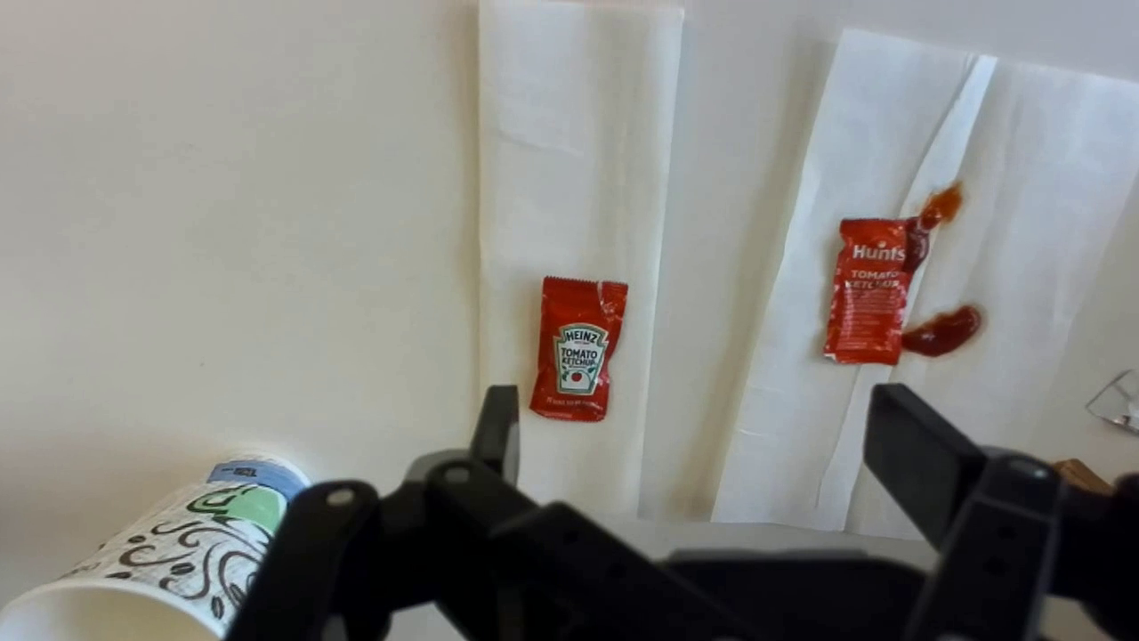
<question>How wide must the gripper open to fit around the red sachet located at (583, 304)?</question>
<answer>~35 millimeters.</answer>
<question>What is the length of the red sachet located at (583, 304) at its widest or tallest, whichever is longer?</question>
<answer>~70 millimeters.</answer>
